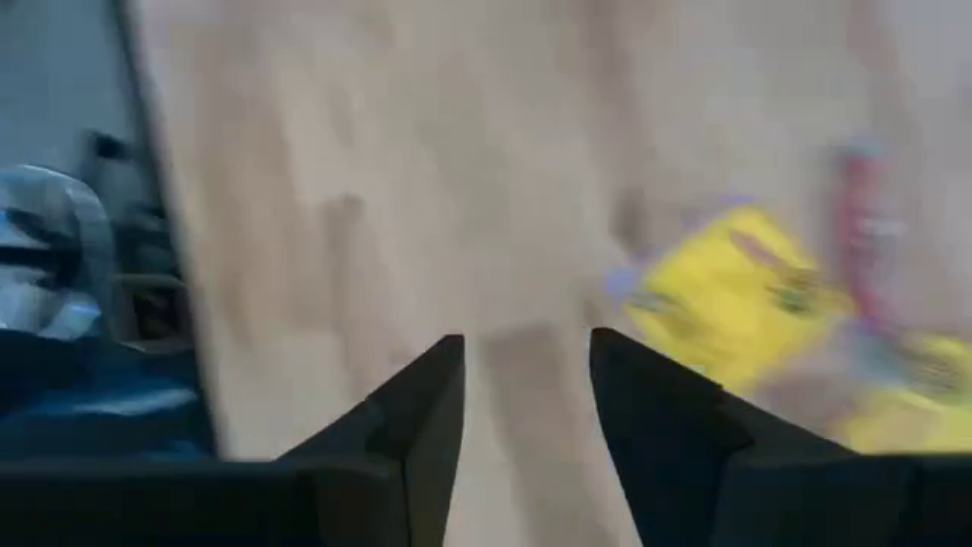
Question: so is the yellow candy at pixel (x=741, y=298) left of the tool tip or what
[A] Yes [B] No
Answer: B

Question: how much further forward from the fingertips to the yellow candy at pixel (x=741, y=298)
[A] 122 mm [B] 246 mm
Answer: A

